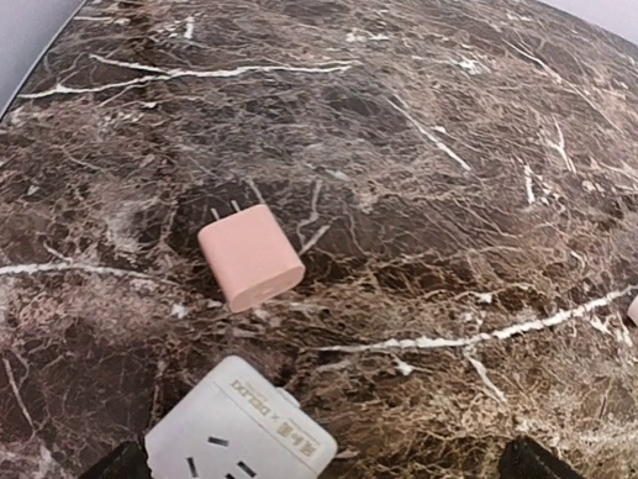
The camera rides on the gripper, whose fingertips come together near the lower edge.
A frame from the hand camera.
[request] Camera view: the pink square plug adapter left or right of the gripper?
[reply] left
